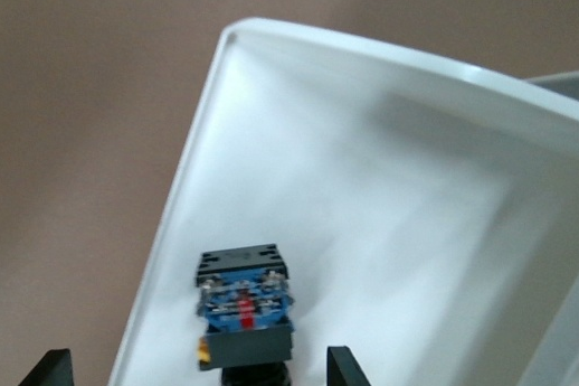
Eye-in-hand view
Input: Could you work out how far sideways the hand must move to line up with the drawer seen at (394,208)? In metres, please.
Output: right by 0.095 meters
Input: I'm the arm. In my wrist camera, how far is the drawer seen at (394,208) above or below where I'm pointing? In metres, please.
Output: up by 0.047 meters
